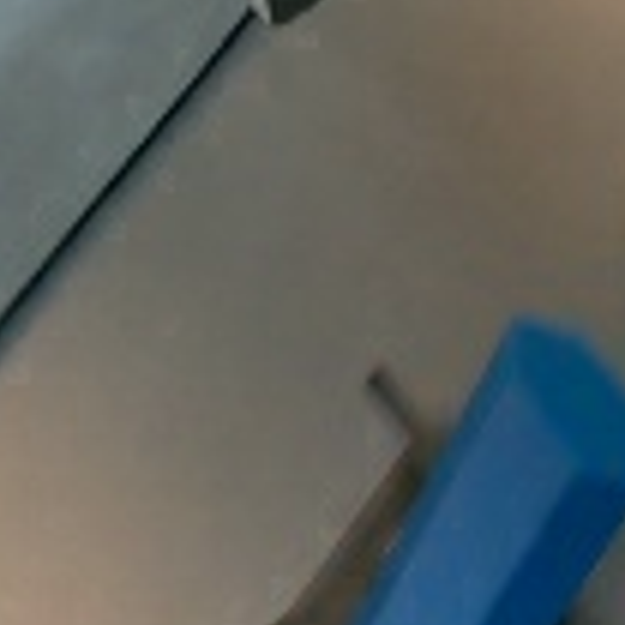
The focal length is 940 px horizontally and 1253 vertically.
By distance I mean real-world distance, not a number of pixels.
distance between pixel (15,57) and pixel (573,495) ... 29.9 centimeters
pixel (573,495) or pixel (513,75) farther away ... Pixel (513,75)
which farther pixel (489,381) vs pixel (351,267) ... Pixel (351,267)
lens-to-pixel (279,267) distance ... 41.4 centimeters
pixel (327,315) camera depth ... 40.2 centimeters
